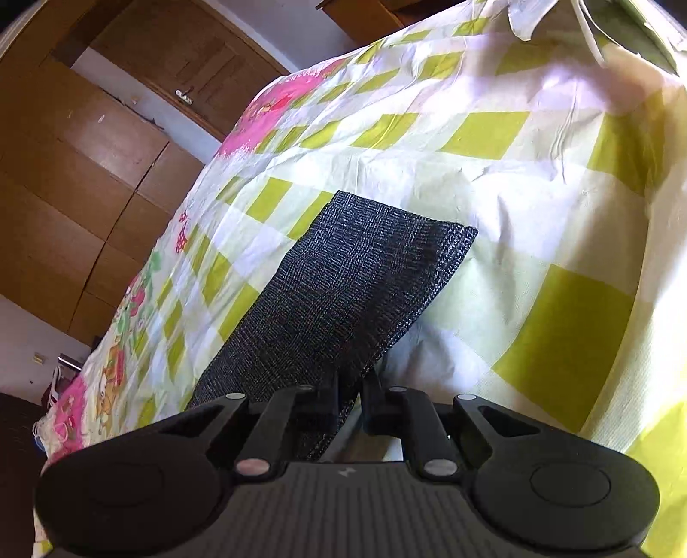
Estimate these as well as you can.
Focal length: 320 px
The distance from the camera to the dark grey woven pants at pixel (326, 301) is 167 mm.
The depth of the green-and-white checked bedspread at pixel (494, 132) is 173 mm.
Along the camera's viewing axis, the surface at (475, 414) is 74 mm out.
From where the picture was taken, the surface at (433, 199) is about 176 mm away.
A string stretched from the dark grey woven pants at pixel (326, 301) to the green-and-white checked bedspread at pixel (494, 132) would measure 153 mm.
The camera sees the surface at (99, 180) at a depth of 1606 mm.
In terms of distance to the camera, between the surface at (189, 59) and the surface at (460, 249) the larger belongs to the surface at (189, 59).
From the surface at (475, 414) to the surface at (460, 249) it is 85 mm.
